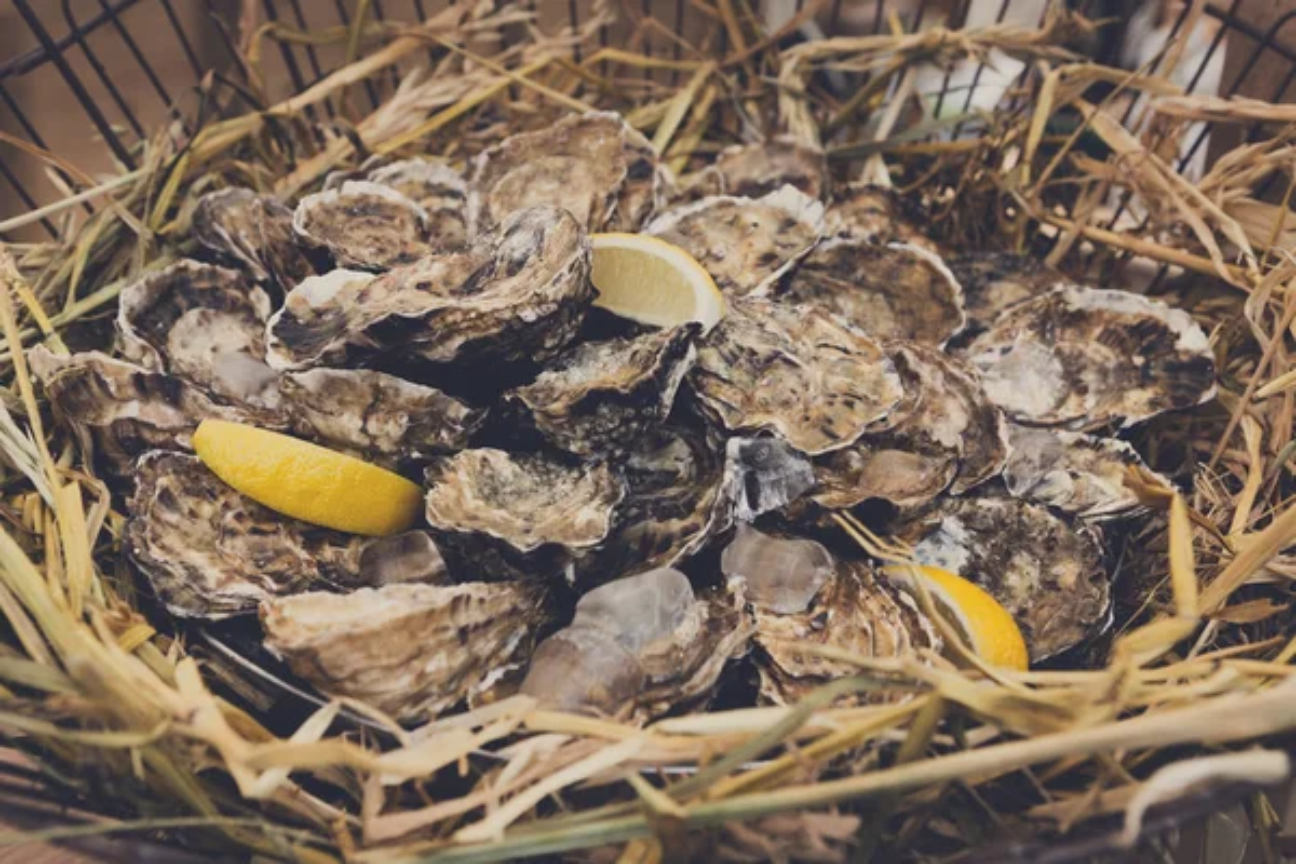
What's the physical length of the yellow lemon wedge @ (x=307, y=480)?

7.3 cm

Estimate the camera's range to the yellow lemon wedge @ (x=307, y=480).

42.6 cm

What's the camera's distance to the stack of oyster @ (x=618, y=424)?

42.8 cm

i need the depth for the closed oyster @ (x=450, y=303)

41.8 cm

